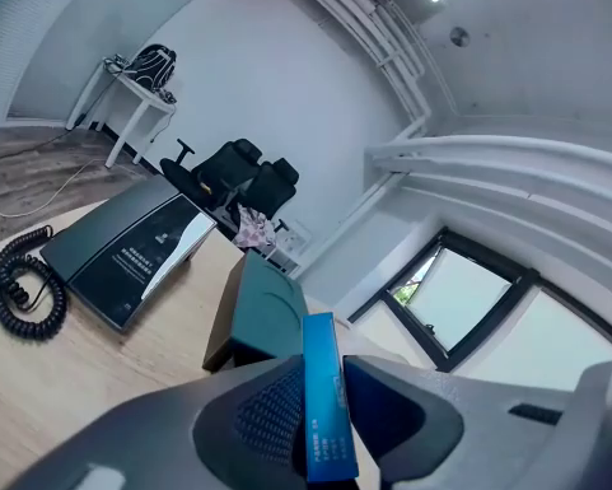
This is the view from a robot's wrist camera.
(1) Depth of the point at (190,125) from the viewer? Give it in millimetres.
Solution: 1834
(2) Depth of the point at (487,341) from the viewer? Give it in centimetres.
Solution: 85.3
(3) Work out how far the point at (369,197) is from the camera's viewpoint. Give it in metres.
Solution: 2.111
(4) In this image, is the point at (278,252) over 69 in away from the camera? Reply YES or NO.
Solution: YES
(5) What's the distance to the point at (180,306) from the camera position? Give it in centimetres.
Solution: 24.3
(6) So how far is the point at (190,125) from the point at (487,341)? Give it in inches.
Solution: 130.8
